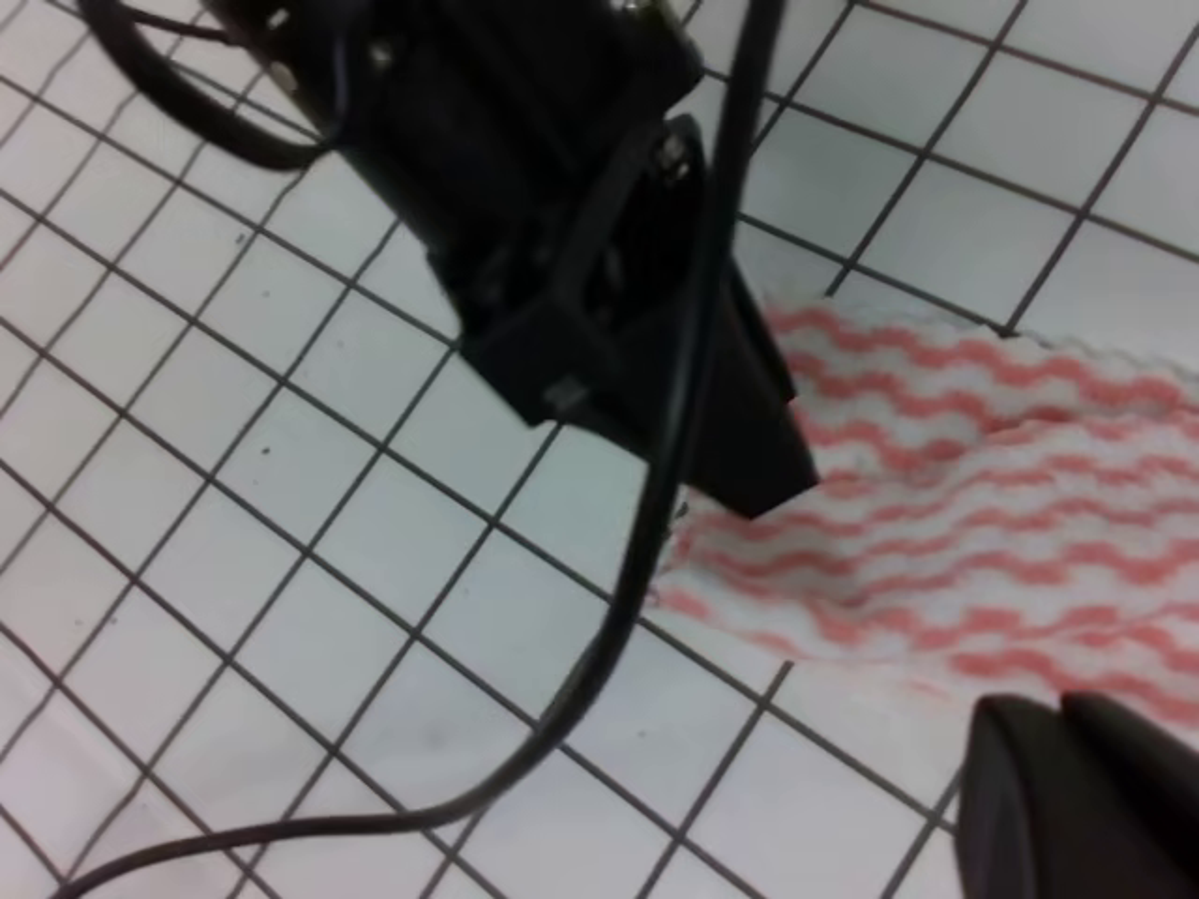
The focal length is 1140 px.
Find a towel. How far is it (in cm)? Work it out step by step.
Position in the image: (993, 538)
Endpoints: (920, 681), (986, 329)
Span in pixels = √((986 - 920)² + (681 - 329)²) = 358 px
Real span ≈ 9.3 cm
Depth = focal length · real span / span in pixels = 1140 · 9.3 / 358 = 29.6 cm
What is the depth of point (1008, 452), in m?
0.28
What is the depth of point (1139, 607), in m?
0.27
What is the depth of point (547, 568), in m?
0.32
